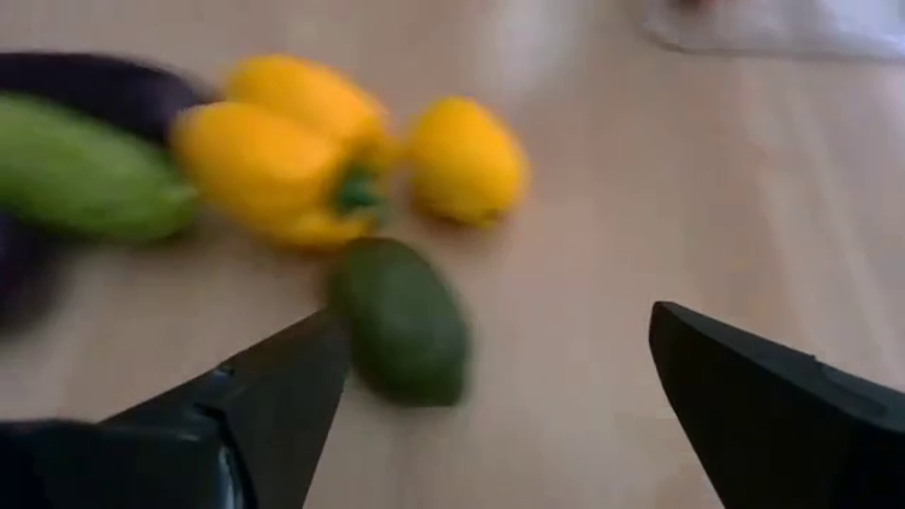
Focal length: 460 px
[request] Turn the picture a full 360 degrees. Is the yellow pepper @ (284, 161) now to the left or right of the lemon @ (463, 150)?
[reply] Left.
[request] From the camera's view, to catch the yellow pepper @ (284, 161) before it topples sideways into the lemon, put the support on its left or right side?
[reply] Right.
